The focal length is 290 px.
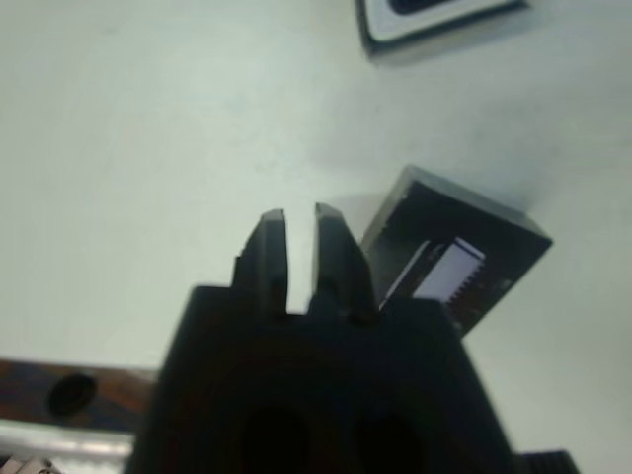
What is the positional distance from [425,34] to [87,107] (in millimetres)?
173

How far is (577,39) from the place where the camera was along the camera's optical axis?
9.4cm

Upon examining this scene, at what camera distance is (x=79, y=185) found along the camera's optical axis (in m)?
0.187

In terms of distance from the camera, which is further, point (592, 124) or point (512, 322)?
point (512, 322)

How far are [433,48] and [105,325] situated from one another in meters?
0.299

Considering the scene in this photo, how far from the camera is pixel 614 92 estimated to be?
0.097 meters

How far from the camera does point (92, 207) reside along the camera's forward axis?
0.635ft

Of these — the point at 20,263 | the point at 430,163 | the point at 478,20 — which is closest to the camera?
the point at 478,20

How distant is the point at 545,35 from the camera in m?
0.097

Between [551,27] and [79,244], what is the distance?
0.283 meters

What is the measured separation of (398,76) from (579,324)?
0.143 metres

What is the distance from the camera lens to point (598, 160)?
0.351 ft

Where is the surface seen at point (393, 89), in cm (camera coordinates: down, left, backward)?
(-6.1, -3.9, -11.8)

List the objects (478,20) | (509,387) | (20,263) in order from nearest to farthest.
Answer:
(478,20) < (509,387) < (20,263)

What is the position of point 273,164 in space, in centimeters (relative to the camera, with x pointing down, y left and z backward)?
(-3.8, 1.3, -14.9)

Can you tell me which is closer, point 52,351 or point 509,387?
point 509,387

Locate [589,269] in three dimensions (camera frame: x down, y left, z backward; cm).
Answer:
(1.3, -12.7, -12.5)

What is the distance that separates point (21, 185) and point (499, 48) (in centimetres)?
28.5

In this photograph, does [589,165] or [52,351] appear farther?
[52,351]

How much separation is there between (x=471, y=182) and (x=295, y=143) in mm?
80

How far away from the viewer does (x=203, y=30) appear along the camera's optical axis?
5.08 inches

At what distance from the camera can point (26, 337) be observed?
0.984 ft

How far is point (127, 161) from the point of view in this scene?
171mm
